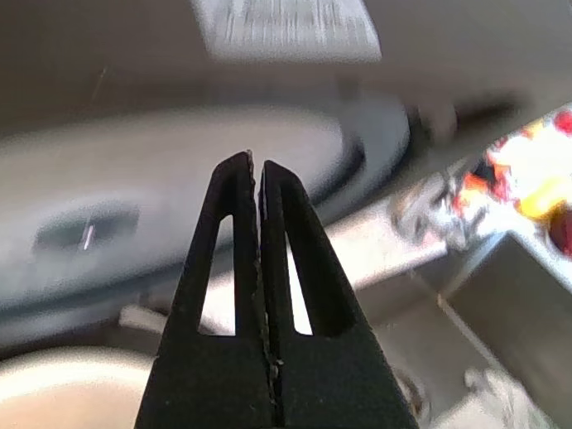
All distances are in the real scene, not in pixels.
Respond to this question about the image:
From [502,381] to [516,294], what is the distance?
154 mm

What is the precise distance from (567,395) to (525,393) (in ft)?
0.229

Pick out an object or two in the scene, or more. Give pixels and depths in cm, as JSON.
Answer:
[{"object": "pot", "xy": [22, 422], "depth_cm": 26.9}]

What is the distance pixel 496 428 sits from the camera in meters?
0.942

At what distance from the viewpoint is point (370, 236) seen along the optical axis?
0.814 meters

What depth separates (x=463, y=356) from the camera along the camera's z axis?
3.386ft

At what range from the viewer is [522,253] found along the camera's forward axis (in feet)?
3.240

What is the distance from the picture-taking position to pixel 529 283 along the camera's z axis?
99.1 centimetres

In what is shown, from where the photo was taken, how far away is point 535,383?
1.018m

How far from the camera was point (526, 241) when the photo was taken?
3.209ft

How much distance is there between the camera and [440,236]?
2.875 feet

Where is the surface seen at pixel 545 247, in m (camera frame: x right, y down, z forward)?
(0.428, 0.054, 0.987)

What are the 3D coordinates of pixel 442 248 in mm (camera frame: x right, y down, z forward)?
(237, 51, 889)

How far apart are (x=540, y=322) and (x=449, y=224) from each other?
27.5 centimetres

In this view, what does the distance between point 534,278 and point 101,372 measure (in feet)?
2.842
